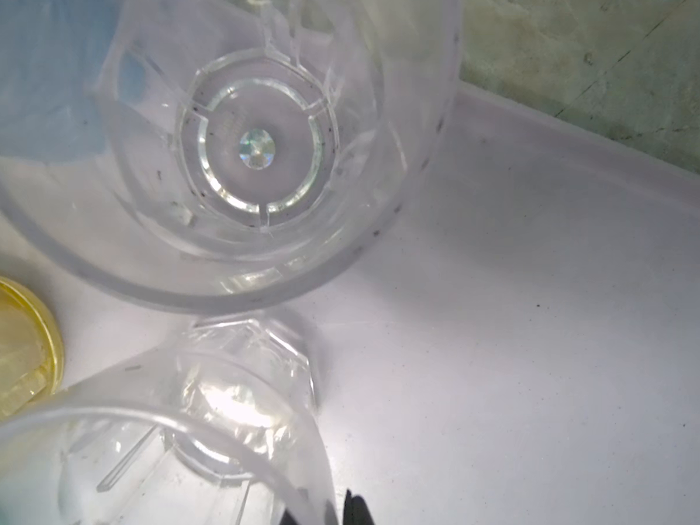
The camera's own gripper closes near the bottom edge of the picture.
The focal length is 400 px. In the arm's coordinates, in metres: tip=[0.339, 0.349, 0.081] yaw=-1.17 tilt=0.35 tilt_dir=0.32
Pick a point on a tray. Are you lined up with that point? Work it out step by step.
Tray: pixel (590, 344)
Spot straight below the gripper: (317, 517)
Gap right in the image ≈ 0.116 m
Gap up in the image ≈ 0.020 m
Image right, in the arm's axes = (cos(yaw), sin(yaw)) = (cos(-1.17), sin(-1.17)) = (0.390, -0.921)
Image up, in the arm's axes = (-sin(yaw), cos(yaw)) = (0.921, 0.390)
Move = gap right × image right + gap up × image up = 0.116 × (0.390, -0.921) + 0.020 × (0.921, 0.390) = (0.064, -0.099) m
New position = tip + move = (0.339, 0.349) + (0.064, -0.099) = (0.403, 0.250) m
Length of the move = √(0.064² + (-0.099)²) = 0.118 m
Lined up (within 0.02 m)? 0.118 ≥ 0.02, so no
